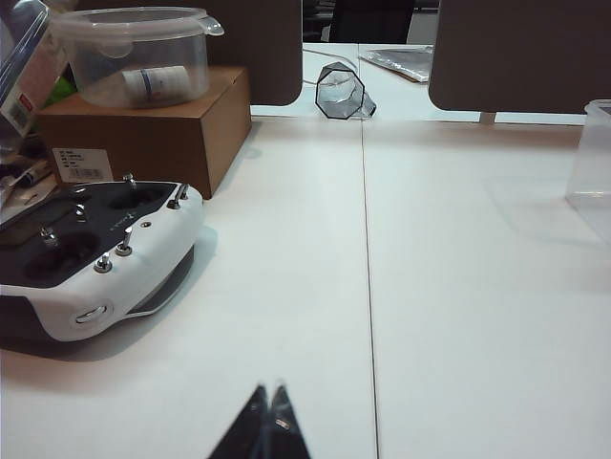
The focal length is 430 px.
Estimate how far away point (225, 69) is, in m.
0.602
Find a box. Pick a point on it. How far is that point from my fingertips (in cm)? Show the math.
Where the fingertips would meet: pixel (274, 399), depth ~ 21.8 cm
Box: pixel (187, 142), depth ~ 43.8 cm
Ahead = object depth - fingertip depth = 43.8 - 21.8 = 22.0 cm
Right of the fingertips ~ -10.7 cm
Down from the fingertips ~ -17.4 cm
Distance = sqrt(ahead**2 + right**2 + down**2) = sqrt(22.0**2 + (-10.7)**2 + (-17.4)**2) = 30.0 cm
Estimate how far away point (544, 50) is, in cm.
60.7
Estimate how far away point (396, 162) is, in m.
0.559
